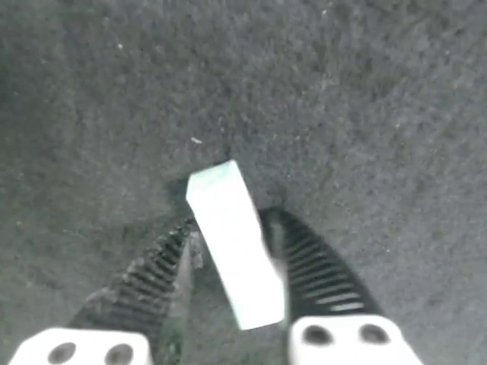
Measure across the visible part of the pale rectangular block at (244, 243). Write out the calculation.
True size: about 1.8 cm
Endpoints: (211, 257), (263, 236)
Apparent size = sqrt((263 - 211)^2 + (257 - 236)^2) = 56 px
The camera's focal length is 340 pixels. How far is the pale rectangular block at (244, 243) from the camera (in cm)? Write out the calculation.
Depth = focal length * true size / apparent size = 340 * 1.8 / 56 = 10.9 cm
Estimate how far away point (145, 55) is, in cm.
10.0
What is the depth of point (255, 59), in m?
0.10
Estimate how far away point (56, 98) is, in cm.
10.3
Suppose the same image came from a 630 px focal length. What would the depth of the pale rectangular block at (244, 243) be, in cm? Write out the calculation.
Depth = focal length * true size / apparent size = 630 * 1.8 / 56 = 20.2 cm
